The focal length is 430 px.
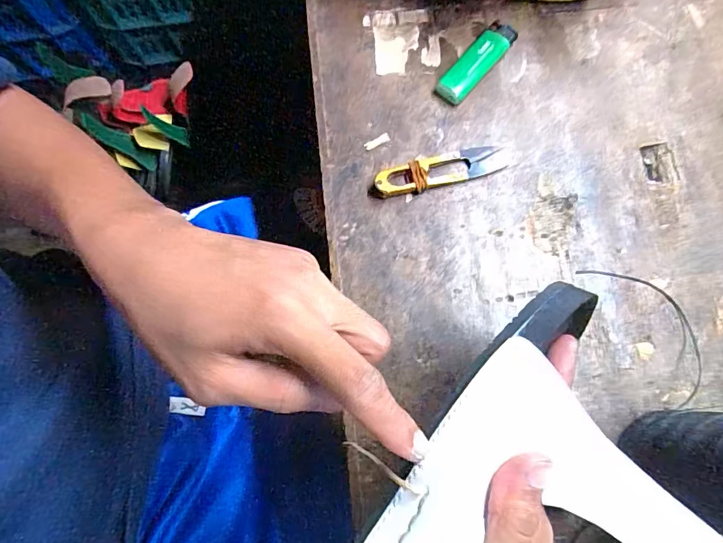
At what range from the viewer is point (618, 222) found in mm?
308

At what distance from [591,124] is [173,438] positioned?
0.434 m

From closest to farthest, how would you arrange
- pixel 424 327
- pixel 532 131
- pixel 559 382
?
pixel 559 382 < pixel 424 327 < pixel 532 131

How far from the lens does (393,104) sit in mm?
338

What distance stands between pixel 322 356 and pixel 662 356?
0.249m

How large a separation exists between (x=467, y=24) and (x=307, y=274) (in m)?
0.284

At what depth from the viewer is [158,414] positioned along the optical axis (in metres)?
0.371

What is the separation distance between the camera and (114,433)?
35.8cm

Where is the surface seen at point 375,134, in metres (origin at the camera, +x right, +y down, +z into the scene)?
(0.012, -0.104, 0.331)

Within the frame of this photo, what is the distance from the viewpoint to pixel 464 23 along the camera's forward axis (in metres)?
0.359

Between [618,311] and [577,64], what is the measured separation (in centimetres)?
20.1

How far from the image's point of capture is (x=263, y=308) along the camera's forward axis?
17.6 centimetres

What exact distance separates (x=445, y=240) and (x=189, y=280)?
0.182 metres

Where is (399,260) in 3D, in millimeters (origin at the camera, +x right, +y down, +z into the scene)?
(28, -7, 306)

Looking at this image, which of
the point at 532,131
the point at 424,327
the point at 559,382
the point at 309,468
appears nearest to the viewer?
the point at 559,382

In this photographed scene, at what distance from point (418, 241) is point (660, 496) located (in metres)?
0.198

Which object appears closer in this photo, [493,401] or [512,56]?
[493,401]

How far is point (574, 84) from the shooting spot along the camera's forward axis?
33.8cm

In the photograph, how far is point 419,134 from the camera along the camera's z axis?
0.330 metres

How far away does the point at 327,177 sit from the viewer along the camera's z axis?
1.059 ft

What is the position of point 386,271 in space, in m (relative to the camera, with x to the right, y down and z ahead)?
(0.019, 0.000, 0.304)

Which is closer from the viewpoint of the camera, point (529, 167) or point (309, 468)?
point (529, 167)

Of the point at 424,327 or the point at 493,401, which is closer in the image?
the point at 493,401
